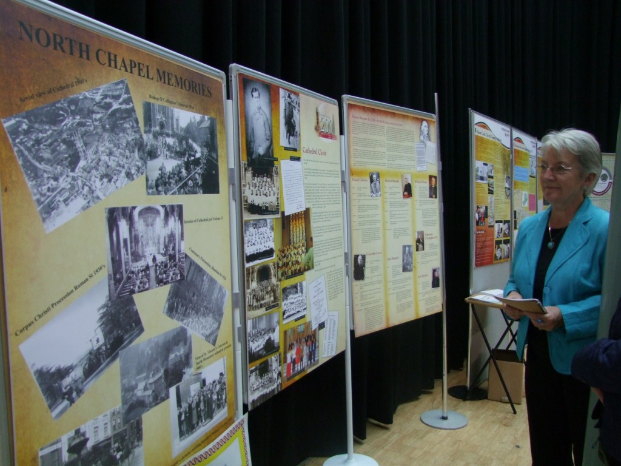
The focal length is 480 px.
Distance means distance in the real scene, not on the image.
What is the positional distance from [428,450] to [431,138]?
1.73m

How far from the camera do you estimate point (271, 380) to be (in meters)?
1.70

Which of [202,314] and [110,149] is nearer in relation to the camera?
[110,149]

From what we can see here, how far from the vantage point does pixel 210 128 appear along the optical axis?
55.4 inches

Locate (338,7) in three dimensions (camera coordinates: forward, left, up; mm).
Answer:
(2549, -149, 1191)

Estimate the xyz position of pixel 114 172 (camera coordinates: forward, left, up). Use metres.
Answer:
(1.10, 0.45, 0.14)

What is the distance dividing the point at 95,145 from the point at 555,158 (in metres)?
1.48

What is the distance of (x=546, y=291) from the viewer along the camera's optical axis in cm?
167

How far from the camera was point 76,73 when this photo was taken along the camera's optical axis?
103 centimetres

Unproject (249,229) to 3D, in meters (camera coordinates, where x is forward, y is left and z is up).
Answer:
(1.57, 0.20, 0.01)

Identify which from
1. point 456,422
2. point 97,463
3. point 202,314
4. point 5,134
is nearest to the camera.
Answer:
point 5,134

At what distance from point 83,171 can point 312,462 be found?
2.08m

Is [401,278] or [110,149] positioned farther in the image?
[401,278]

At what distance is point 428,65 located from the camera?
3.53m

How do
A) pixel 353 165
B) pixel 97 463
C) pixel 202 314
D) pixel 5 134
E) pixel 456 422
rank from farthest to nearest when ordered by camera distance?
pixel 456 422, pixel 353 165, pixel 202 314, pixel 97 463, pixel 5 134

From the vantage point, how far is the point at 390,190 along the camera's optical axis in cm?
242

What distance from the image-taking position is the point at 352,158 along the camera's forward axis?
2201mm

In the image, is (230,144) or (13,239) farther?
(230,144)

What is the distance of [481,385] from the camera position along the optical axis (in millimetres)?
3613

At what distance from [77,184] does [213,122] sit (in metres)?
0.50

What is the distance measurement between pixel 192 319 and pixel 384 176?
4.47ft

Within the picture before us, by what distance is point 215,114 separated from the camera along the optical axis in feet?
4.71

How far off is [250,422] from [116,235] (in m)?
1.38
